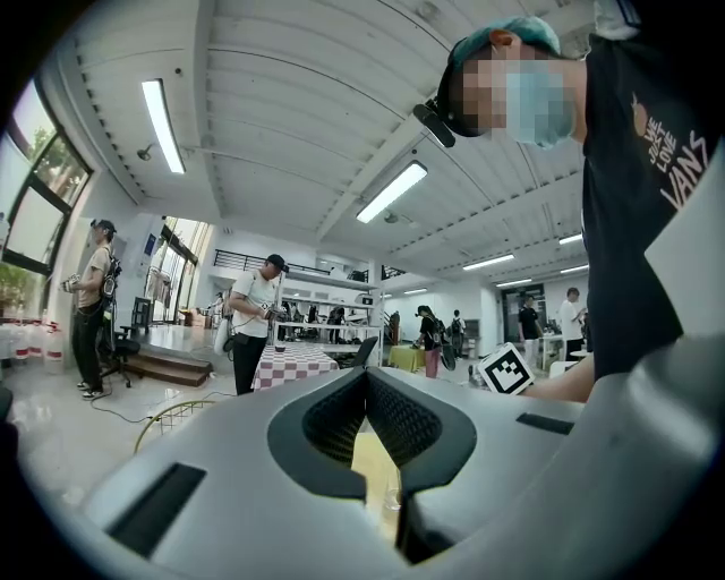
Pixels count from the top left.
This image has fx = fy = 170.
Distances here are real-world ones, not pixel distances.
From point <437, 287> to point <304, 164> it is 5.24 m.
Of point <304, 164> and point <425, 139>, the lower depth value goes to point <425, 139>.
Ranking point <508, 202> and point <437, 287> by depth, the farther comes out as point <437, 287>.
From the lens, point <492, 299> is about 5.10 m away.
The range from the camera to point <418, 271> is 4.94 m.
